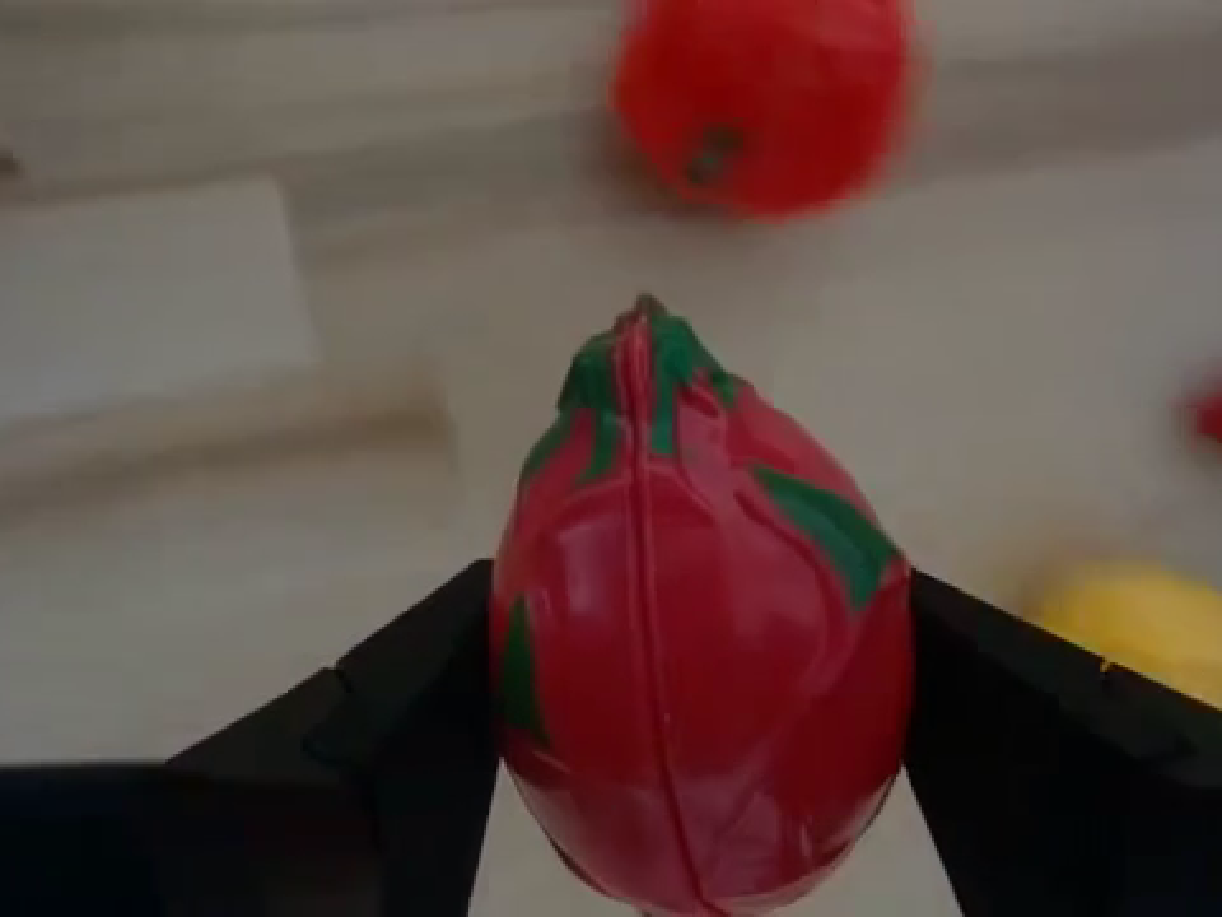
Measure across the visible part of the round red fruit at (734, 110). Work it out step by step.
Physical span ≈ 5.6 cm
Opposite edges: (614, 110), (907, 110)
Apparent span = 907 - 614 = 293 px
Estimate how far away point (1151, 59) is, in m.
0.200
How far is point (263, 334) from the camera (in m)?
0.180
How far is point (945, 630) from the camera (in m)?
0.084
